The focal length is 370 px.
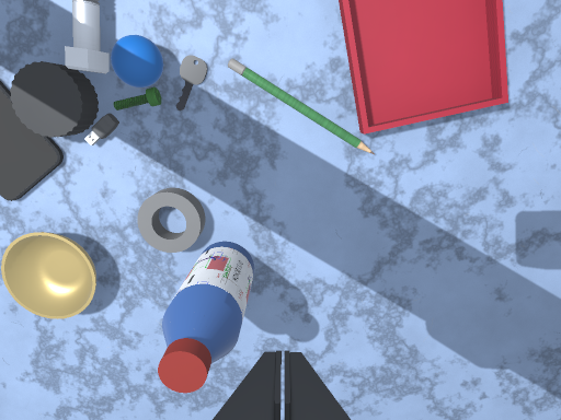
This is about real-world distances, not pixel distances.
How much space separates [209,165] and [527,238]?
1.001 ft

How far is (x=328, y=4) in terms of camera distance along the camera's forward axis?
0.304m

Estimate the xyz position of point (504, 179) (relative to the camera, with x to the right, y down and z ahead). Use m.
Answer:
(0.202, -0.027, 0.337)

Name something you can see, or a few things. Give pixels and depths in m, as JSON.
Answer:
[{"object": "pen", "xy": [297, 105], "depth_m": 0.318}, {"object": "key", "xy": [191, 77], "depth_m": 0.320}, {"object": "cap", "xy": [54, 100], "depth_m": 0.306}, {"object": "ball", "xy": [137, 60], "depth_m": 0.284}, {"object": "bolt", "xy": [140, 100], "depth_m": 0.319}, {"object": "plug", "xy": [102, 129], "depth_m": 0.326}]

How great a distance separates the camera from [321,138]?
33.3 cm

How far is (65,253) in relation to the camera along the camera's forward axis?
1.207 feet

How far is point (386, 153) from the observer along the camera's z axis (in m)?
0.334

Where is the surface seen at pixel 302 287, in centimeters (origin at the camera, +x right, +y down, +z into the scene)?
(2.2, 7.7, 37.3)

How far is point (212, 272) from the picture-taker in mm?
295

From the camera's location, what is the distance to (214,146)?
1.109ft

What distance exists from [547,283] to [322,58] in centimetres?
30.4

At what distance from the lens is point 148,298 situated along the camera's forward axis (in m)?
0.383

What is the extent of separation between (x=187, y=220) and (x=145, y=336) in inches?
5.89

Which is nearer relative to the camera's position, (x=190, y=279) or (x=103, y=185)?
(x=190, y=279)

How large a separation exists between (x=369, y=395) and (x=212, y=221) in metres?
0.255

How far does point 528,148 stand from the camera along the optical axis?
32.9 cm

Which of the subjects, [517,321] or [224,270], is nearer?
[224,270]

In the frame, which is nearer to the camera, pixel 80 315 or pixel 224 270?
pixel 224 270
